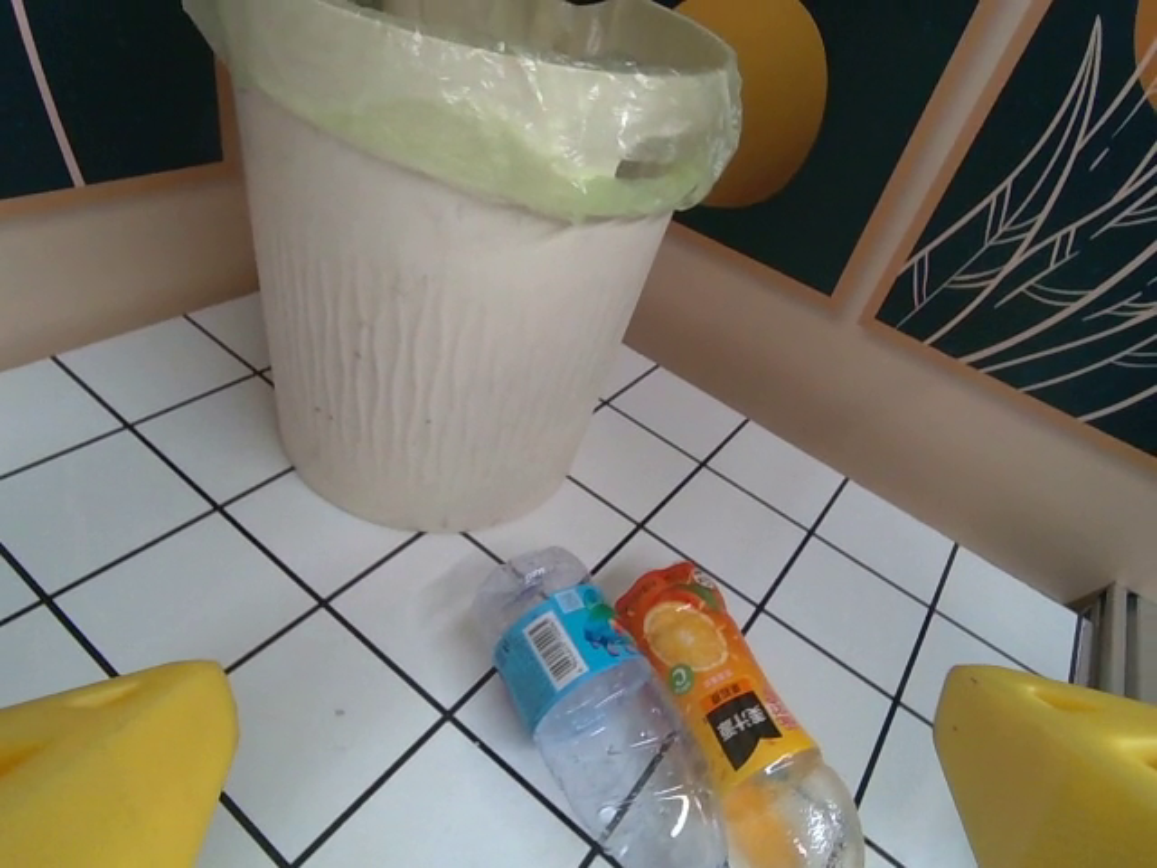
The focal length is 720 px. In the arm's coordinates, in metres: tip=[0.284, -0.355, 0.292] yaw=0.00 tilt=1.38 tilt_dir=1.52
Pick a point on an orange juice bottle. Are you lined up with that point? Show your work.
Orange juice bottle: pixel (789, 809)
Spot straight below the gripper: below the picture
Gap right in the picture ~ 0.156 m
Gap up in the picture ~ 0.104 m
Picture right, in the arm's axes = (cos(yaw), sin(yaw)) = (cos(0.00), sin(0.00)) = (1.000, 0.000)
Picture up, in the arm's axes = (-sin(yaw), cos(yaw)) = (0.000, 1.000)
Move = gap right * picture right + gap up * picture up = 0.156 * (1.000, 0.000) + 0.104 * (0.000, 1.000) = (0.156, 0.104) m
New position = tip + move = (0.284, -0.355) + (0.156, 0.104) = (0.440, -0.251) m
Distance to move = sqrt(0.156**2 + 0.104**2) = 0.187 m
Lined up (within 0.02 m)? 0.187 >= 0.02, so no
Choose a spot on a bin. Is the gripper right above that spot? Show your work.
Bin: pixel (472, 170)
Spot straight below the gripper: below the picture
Gap right in the picture ~ -0.041 m
Gap up in the picture ~ 0.246 m
Picture right, in the arm's axes = (cos(yaw), sin(yaw)) = (cos(0.00), sin(0.00)) = (1.000, 0.000)
Picture up, in the arm's axes = (-sin(yaw), cos(yaw)) = (0.000, 1.000)
Move = gap right * picture right + gap up * picture up = -0.041 * (1.000, 0.000) + 0.246 * (0.000, 1.000) = (-0.041, 0.246) m
New position = tip + move = (0.284, -0.355) + (-0.041, 0.246) = (0.243, -0.109) m
Distance to move = sqrt((-0.041)**2 + 0.246**2) = 0.249 m
Lined up (within 0.02 m)? 0.249 >= 0.02, so no
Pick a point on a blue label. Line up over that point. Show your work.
Blue label: pixel (568, 641)
Spot straight below the gripper: below the picture
Gap right in the picture ~ 0.043 m
Gap up in the picture ~ 0.164 m
Picture right, in the arm's axes = (cos(yaw), sin(yaw)) = (cos(0.00), sin(0.00)) = (1.000, 0.000)
Picture up, in the arm's axes = (-sin(yaw), cos(yaw)) = (0.000, 1.000)
Move = gap right * picture right + gap up * picture up = 0.043 * (1.000, 0.000) + 0.164 * (0.000, 1.000) = (0.043, 0.164) m
New position = tip + move = (0.284, -0.355) + (0.043, 0.164) = (0.327, -0.191) m
Distance to move = sqrt(0.043**2 + 0.164**2) = 0.170 m
Lined up before the move (within 0.02 m)? 0.170 >= 0.02, so no
